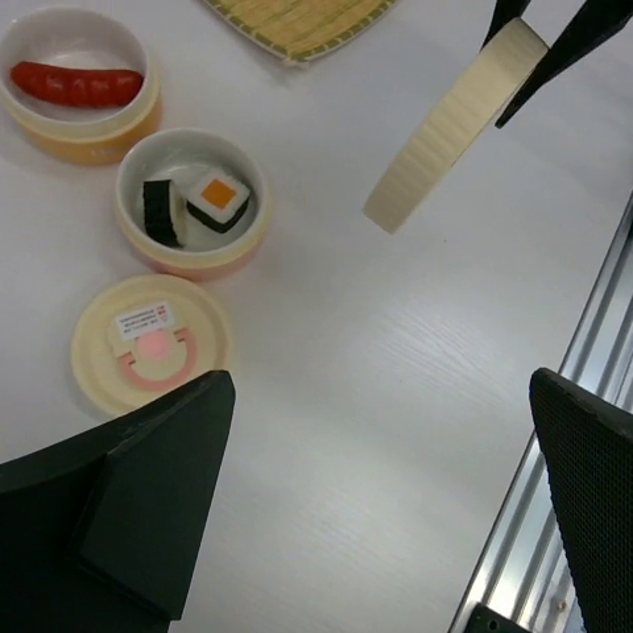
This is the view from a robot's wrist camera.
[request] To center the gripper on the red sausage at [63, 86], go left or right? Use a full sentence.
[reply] The red sausage at [63, 86] is positioned to the gripper's left.
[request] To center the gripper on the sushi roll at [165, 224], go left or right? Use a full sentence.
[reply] The sushi roll at [165, 224] is positioned to the gripper's left.
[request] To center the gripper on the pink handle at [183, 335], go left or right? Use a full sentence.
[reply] The pink handle at [183, 335] is positioned to the gripper's left.
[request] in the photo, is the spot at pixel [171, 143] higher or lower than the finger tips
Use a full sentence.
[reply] The spot at pixel [171, 143] is higher in the photo.
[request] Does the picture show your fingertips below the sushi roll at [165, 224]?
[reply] Yes.
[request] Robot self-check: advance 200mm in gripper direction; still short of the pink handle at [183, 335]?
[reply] no
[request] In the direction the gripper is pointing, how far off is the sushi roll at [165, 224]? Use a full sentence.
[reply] Looking down the gripper's axis, the fingertips are behind the sushi roll at [165, 224] by 21.1cm.
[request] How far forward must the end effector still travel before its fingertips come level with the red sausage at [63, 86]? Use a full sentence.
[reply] The forward offset of the red sausage at [63, 86] from the gripper's fingertips along the gripper's axis is 30.9cm.
